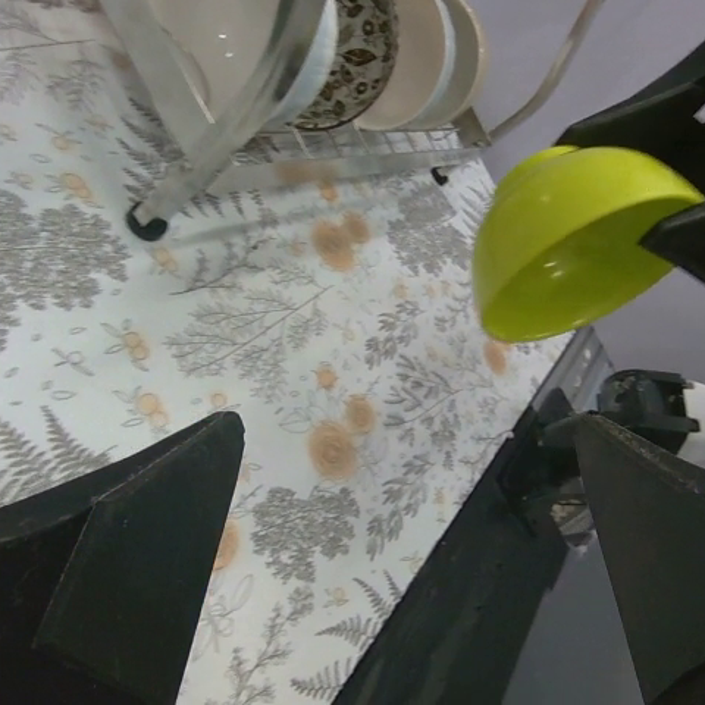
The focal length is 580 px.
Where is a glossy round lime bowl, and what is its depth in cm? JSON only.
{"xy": [547, 272], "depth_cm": 28.6}
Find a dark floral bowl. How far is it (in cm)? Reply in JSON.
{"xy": [367, 44], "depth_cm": 37.1}
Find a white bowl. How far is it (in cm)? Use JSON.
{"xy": [422, 72], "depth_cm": 42.6}
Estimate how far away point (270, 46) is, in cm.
24.7
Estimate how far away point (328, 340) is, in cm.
42.5
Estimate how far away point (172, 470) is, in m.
0.11
